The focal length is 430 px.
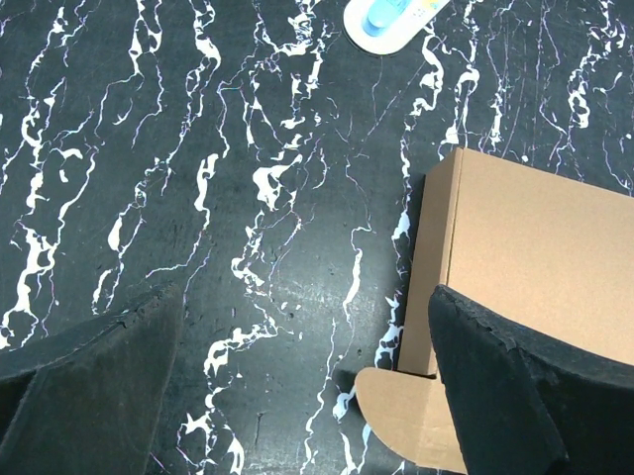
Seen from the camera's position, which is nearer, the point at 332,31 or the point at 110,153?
the point at 110,153

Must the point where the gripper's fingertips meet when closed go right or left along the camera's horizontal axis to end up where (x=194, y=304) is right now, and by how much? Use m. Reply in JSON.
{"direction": "left", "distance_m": 0.092}

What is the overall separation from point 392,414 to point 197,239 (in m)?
0.20

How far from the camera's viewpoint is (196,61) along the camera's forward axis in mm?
385

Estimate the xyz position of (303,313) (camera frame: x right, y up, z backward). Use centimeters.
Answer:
(-1.1, -6.2, -35.2)

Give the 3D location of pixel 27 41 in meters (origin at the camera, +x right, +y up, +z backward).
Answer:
(-0.247, 0.168, -0.359)

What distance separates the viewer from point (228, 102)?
38.2 centimetres

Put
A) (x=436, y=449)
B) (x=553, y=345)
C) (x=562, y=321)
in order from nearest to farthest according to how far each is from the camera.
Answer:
(x=553, y=345)
(x=436, y=449)
(x=562, y=321)

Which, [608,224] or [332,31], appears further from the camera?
[332,31]

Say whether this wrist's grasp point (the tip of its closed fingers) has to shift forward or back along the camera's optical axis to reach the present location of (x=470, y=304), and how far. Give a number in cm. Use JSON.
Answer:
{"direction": "back", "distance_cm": 2.7}

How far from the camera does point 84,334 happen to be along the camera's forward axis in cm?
9.6

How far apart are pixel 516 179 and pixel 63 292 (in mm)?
366

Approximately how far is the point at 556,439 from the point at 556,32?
0.53 m

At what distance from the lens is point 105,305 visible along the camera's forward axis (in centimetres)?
32.4

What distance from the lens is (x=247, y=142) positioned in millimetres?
377

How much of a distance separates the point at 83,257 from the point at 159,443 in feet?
0.50

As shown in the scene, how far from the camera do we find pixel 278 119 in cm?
38.8

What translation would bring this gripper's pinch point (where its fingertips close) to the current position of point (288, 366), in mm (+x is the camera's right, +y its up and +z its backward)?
(-18, -84, -191)

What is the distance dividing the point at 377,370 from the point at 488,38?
370 mm

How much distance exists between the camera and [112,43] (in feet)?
1.23

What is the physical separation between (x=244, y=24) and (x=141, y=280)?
25.5cm

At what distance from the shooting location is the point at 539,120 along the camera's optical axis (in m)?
0.45

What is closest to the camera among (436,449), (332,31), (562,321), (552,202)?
(436,449)

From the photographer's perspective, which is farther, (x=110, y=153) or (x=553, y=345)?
(x=110, y=153)

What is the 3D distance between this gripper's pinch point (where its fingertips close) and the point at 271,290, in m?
0.21

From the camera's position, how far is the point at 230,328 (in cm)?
33.8

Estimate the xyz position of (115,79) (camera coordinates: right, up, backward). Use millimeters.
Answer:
(-174, 136, -366)
